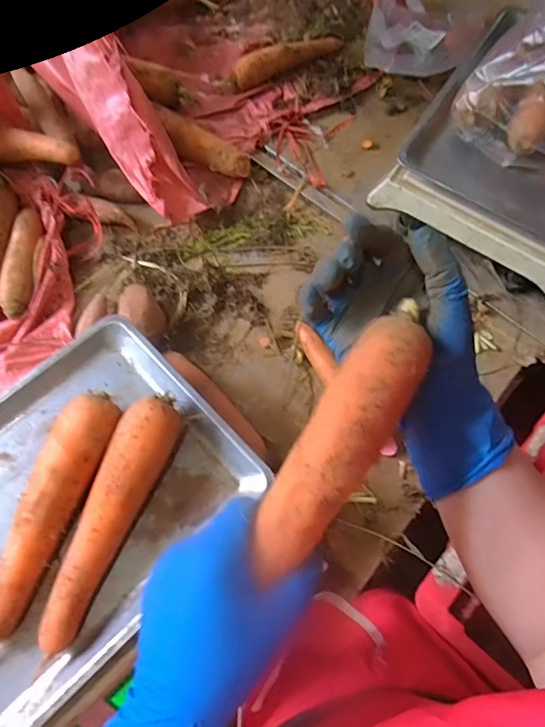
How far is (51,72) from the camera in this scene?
60.8 centimetres

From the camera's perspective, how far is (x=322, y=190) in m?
0.651

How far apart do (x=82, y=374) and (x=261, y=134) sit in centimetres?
42.9

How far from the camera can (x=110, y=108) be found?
586 mm

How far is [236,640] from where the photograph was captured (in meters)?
0.231

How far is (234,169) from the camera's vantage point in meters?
0.638

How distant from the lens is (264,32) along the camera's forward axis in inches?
29.67

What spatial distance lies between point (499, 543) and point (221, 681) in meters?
0.195

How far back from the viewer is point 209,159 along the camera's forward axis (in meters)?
0.645

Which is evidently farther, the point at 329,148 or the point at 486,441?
the point at 329,148

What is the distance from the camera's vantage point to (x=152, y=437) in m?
0.397

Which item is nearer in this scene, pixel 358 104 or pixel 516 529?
pixel 516 529

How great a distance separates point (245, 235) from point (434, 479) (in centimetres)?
42.8

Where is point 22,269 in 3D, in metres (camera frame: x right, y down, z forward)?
(-0.303, -0.114, 0.570)

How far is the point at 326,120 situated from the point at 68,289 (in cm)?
43.8

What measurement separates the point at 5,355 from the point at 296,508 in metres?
0.448

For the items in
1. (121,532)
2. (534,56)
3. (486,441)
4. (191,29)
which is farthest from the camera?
(191,29)

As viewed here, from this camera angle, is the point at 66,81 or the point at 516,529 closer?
the point at 516,529

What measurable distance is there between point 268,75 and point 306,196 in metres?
0.214

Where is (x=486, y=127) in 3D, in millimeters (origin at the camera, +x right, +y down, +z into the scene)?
(238, -261, 521)

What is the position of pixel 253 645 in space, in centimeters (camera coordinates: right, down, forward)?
(-1.0, 14.0, 23.4)

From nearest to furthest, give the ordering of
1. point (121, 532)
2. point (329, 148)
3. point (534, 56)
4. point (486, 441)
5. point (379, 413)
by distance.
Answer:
point (379, 413) → point (486, 441) → point (121, 532) → point (534, 56) → point (329, 148)

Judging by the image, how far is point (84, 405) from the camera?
1.325ft
